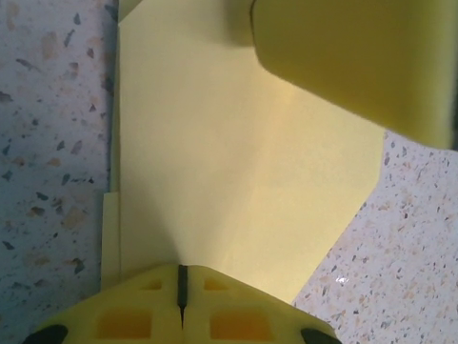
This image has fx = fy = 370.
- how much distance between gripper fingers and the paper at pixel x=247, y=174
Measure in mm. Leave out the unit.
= 33
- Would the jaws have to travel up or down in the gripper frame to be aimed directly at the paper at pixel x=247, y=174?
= up
